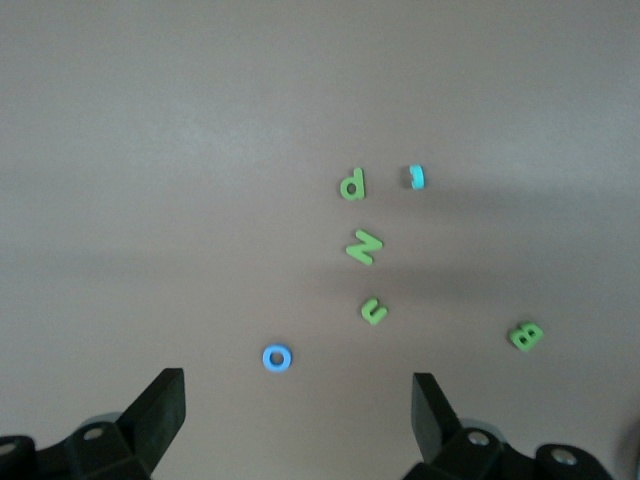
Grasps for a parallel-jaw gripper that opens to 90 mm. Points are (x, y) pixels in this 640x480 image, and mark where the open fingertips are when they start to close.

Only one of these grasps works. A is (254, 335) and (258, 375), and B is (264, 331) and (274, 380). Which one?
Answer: B

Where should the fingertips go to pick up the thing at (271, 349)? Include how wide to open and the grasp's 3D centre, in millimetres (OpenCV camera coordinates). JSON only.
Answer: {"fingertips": [[255, 354], [300, 355]], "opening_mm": 53, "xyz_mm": [-54, 131, 458]}

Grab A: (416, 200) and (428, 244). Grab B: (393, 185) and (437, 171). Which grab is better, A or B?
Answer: B

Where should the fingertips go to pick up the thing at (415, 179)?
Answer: [[400, 178], [430, 174]]

